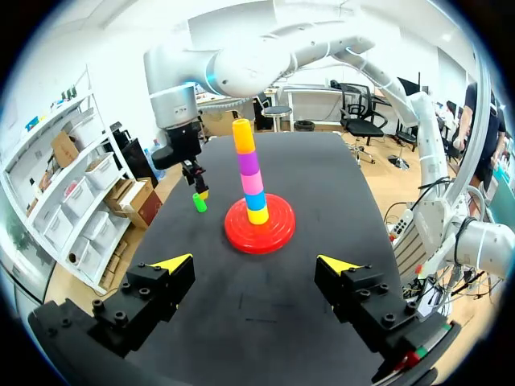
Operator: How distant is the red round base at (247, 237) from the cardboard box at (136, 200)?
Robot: 148.4 cm
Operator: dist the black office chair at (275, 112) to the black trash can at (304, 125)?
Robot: 73.1 cm
